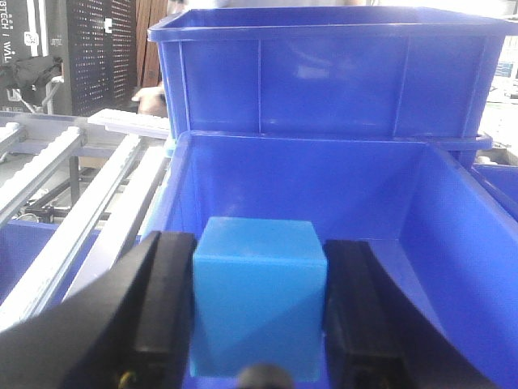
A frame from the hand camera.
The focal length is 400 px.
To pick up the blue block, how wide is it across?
3.4 cm
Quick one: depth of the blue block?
10.7 cm
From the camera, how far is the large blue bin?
46.8 cm
